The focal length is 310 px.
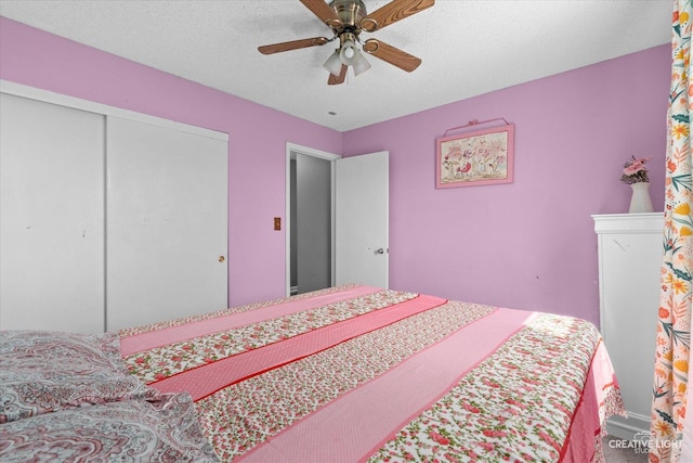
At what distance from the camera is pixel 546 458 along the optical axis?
0.69 m

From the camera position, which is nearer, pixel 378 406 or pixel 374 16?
pixel 378 406

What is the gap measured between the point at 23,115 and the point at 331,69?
194 cm

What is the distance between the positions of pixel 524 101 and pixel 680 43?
53.8 inches

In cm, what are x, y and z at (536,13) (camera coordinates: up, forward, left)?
(125, 178, -109)

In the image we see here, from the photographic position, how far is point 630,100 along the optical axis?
2221 millimetres

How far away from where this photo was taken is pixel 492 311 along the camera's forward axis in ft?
5.86

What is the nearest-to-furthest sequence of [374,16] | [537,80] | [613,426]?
[374,16] → [613,426] → [537,80]

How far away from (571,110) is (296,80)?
2235 mm

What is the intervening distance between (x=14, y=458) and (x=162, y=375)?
0.62m

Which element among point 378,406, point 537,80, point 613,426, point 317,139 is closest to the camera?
point 378,406

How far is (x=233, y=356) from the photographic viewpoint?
46.0 inches

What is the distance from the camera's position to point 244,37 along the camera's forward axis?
6.64 ft

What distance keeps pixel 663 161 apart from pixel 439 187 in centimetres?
162

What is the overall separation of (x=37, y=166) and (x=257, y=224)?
5.32 feet

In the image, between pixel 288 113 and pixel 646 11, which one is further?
pixel 288 113

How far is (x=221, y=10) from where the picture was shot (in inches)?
69.5

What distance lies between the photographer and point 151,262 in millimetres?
2441

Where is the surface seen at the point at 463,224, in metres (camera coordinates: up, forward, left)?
(0.06, 3.04, -1.15)

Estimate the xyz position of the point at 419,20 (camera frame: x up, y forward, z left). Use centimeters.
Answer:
(125, 183, -43)

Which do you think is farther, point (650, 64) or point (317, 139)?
point (317, 139)

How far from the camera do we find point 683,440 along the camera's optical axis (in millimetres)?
1146

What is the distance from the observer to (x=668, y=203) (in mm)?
1380
